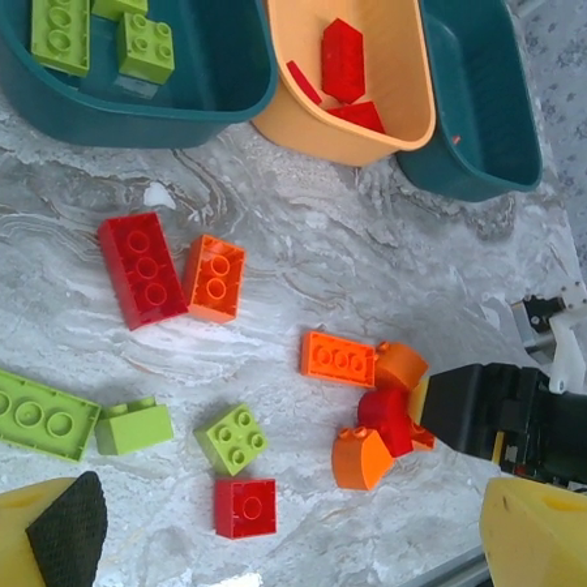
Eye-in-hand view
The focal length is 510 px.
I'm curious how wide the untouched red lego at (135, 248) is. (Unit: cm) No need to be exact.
~4 centimetres
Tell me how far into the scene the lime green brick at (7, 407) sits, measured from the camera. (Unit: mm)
~251 millimetres
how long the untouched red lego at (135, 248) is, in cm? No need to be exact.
~6 centimetres
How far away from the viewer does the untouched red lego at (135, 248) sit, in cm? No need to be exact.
~30 centimetres
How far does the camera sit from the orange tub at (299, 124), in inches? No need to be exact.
~14 inches
